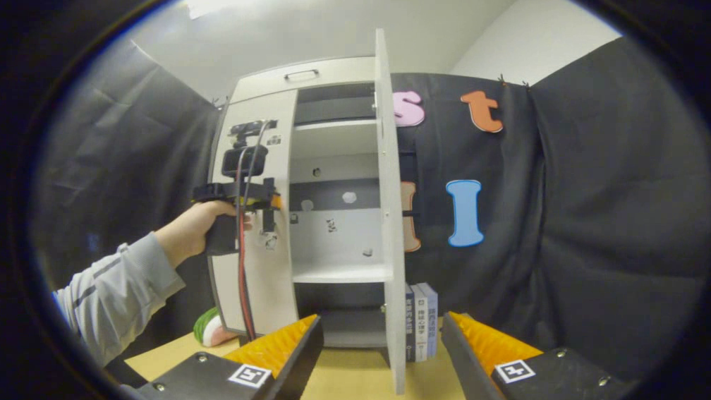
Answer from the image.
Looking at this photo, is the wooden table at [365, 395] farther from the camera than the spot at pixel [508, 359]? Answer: Yes.
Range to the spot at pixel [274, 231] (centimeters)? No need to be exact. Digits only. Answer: 49
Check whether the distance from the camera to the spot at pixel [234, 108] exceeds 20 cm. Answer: Yes.
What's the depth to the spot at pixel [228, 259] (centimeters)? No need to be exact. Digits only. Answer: 47
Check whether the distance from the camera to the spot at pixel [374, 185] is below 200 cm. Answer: Yes.
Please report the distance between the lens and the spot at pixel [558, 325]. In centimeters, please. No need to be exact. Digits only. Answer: 53
